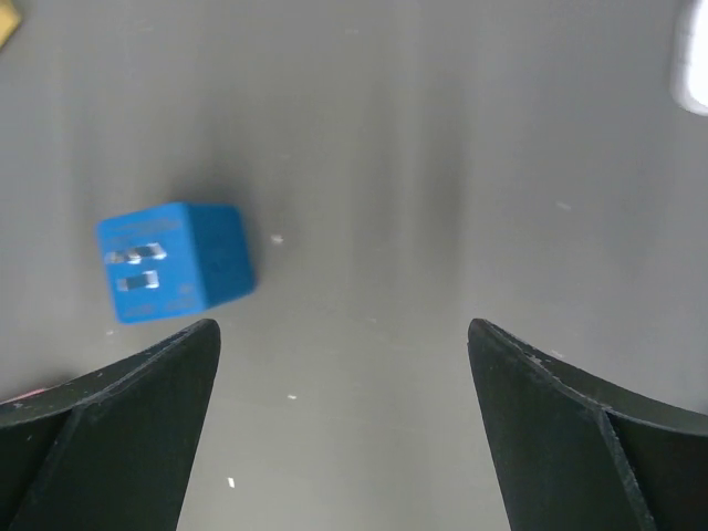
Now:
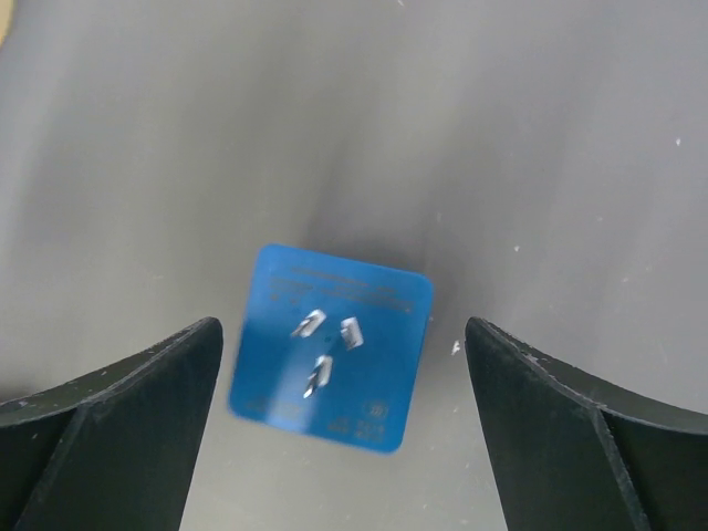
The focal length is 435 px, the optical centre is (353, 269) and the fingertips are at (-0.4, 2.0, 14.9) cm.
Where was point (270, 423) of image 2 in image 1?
[138, 320]
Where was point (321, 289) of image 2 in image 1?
[139, 233]
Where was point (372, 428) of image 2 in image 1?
[186, 301]
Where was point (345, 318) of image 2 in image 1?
[152, 243]
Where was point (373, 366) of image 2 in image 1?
[178, 264]
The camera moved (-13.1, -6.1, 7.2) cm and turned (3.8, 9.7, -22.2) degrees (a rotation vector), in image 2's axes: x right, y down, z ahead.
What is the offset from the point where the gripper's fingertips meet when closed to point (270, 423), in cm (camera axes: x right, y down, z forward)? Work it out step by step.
In image 1: (138, 320)
Lens distortion: small
With the camera's turn undone = (138, 320) rotated by (-3.8, -9.7, 22.2) degrees = (28, 246)
Shift in x = 28 - 270 = -242 px
Pixels from centre = 28 - 353 = -325 px
Depth = (focal length * move right - pixels from centre * move ahead) / shift = (435 * (-13.1) - (-325) * 7.2) / (-242) = (-5698.5 - (-2340)) / (-242) = -3358.5 / (-242) = 13.9 cm
Right of the camera = (x - centre x) * depth / focal length = (270 - 353) * 13.9 / 435 = -2.7 cm
Down from the camera = (y - centre y) * depth / focal length = (423 - 269) * 13.9 / 435 = 4.9 cm
Offset = (right, down, depth) - fingertips = (-2.7, 4.9, 13.9) - (-0.4, 2.0, 14.9) = (-2.3, 2.9, -1.0) cm
If I closed now, would that point be between the fingertips? maybe
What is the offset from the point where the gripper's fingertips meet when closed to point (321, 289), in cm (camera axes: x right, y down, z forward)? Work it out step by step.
In image 1: (139, 233)
Lens distortion: small
With the camera's turn undone = (139, 233) rotated by (-3.8, -9.7, 22.2) degrees = (71, 159)
Shift in x = 71 - 321 = -250 px
Pixels from centre = 71 - 353 = -282 px
Depth = (focal length * move right - pixels from centre * move ahead) / shift = (435 * (-13.1) - (-282) * 7.2) / (-250) = (-5698.5 - (-2030.4)) / (-250) = -3668.1 / (-250) = 14.7 cm
Right of the camera = (x - centre x) * depth / focal length = (321 - 353) * 14.7 / 435 = -1.1 cm
Down from the camera = (y - centre y) * depth / focal length = (289 - 269) * 14.7 / 435 = 0.7 cm
Offset = (right, down, depth) - fingertips = (-1.1, 0.7, 14.7) - (-0.4, 2.0, 14.9) = (-0.7, -1.3, -0.2) cm
If I closed now, would that point be between the fingertips? maybe
